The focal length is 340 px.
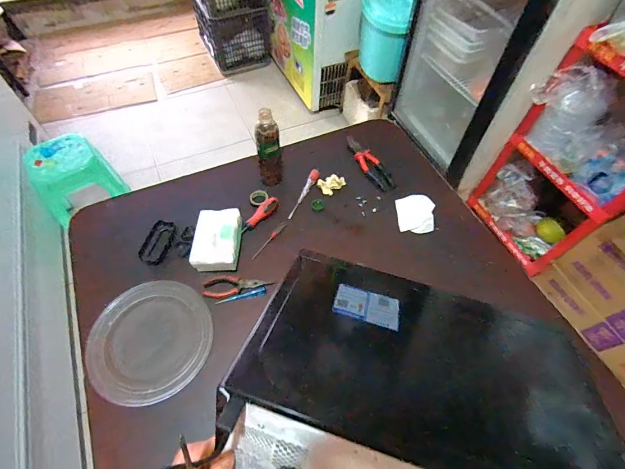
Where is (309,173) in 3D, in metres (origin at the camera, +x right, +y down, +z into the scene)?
(-0.008, -0.166, 0.937)

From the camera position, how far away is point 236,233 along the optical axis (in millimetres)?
803

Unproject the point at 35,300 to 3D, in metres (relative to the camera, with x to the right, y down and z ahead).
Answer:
(-1.026, 0.246, 1.233)

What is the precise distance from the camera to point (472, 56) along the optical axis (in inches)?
52.55

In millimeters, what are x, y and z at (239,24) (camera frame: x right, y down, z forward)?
(-513, -1469, 2421)

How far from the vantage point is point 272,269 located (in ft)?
2.615

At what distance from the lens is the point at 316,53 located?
199.4 cm

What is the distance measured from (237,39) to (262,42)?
178mm

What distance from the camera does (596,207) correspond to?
1.215m

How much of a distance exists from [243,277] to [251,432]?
436mm

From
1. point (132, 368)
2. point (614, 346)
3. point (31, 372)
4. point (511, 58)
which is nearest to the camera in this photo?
point (132, 368)

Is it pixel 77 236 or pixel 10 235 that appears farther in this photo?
pixel 10 235

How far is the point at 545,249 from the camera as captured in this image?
4.780 feet

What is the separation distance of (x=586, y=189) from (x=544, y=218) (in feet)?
0.909

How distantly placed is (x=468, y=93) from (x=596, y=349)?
1.189m

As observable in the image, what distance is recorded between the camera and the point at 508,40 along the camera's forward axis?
3.777ft

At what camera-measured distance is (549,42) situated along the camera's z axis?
1.093m

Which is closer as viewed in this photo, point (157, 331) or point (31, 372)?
point (157, 331)

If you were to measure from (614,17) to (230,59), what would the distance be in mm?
2227

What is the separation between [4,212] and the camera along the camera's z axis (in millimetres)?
1327

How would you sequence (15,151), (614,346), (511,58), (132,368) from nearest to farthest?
1. (132,368)
2. (511,58)
3. (614,346)
4. (15,151)

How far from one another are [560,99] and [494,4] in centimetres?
39.9

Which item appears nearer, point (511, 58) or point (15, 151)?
point (511, 58)
